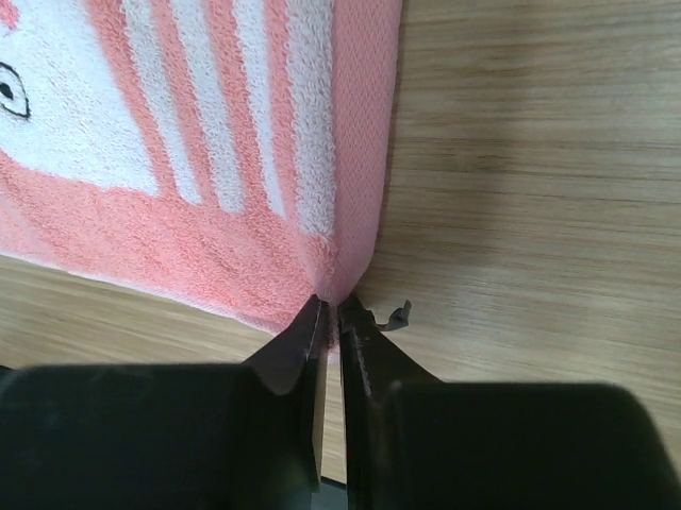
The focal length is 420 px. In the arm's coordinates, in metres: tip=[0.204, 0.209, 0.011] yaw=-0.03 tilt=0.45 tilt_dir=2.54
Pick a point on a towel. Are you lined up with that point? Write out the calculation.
Towel: at (195, 143)
Spot straight below the gripper: (335, 303)
Offset right in the image ≈ -0.045 m
Offset up in the image ≈ 0.054 m
Image right, in the arm's axes = (cos(yaw), sin(yaw)) = (cos(-0.03), sin(-0.03)) = (1.000, -0.030)
Image up, in the arm's axes = (-sin(yaw), cos(yaw)) = (0.030, 1.000)
Move = offset right × image right + offset up × image up = -0.045 × (1.000, -0.030) + 0.054 × (0.030, 1.000) = (-0.043, 0.055) m
New position = tip + move = (0.204, 0.209) + (-0.043, 0.055) = (0.161, 0.264) m
Length of the move = √((-0.043)² + 0.055²) = 0.070 m
Lined up (within 0.02 m)? 0.070 ≥ 0.02, so no
